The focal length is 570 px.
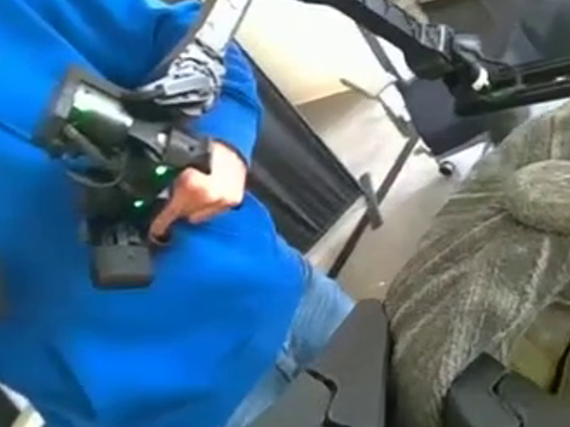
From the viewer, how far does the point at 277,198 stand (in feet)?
8.525

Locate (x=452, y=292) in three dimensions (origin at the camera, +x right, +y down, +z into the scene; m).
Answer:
(0.027, 0.013, 0.088)

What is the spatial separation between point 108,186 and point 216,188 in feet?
0.373

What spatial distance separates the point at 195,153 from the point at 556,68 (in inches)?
23.08

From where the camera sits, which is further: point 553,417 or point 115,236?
point 115,236

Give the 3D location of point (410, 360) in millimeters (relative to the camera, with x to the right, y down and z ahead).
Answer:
(19, 22, 80)

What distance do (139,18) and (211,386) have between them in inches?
20.06

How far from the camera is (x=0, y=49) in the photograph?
710 millimetres

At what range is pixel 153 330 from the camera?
28.86 inches

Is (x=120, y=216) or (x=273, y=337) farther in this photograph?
(x=273, y=337)

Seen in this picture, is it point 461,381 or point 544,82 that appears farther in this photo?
point 544,82

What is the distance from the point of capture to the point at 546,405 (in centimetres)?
6.1

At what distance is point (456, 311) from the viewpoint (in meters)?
0.084

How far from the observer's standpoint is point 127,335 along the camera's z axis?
722mm

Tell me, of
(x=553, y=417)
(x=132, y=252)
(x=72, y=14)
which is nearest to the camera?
(x=553, y=417)

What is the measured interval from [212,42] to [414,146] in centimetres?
230.6

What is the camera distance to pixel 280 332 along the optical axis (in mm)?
813

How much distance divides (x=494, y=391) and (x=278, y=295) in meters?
0.756

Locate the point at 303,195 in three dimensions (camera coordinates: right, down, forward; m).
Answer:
(0.094, -0.085, 2.668)

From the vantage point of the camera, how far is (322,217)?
2.757m

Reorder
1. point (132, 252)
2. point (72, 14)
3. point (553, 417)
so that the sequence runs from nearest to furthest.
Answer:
point (553, 417), point (132, 252), point (72, 14)

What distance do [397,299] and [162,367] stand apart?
2.244 feet

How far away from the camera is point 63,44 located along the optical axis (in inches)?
29.28
